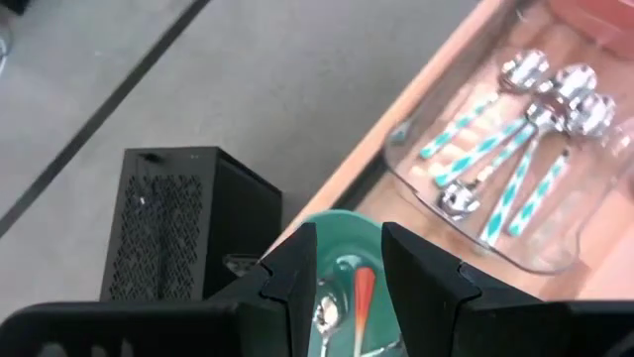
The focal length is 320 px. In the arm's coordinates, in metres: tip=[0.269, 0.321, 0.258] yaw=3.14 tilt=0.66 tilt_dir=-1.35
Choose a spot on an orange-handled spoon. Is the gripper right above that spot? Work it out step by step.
Orange-handled spoon: at (364, 274)
Spot straight below the gripper: (370, 265)
Gap right in the image ≈ -0.007 m
Gap up in the image ≈ -0.010 m
Image right, in the arm's axes = (cos(yaw), sin(yaw)) = (cos(3.14), sin(3.14)) = (-1.000, 0.002)
Image up, in the arm's axes = (-sin(yaw), cos(yaw)) = (-0.002, -1.000)
Move = gap right × image right + gap up × image up = -0.007 × (-1.000, 0.002) + (-0.010) × (-0.002, -1.000) = (0.007, 0.010) m
Target = tip + move = (0.269, 0.321) + (0.007, 0.010) = (0.276, 0.331) m
Length of the move = √(0.007² + 0.010²) = 0.012 m
Lined up (within 0.02 m)? 0.012 < 0.02, so yes
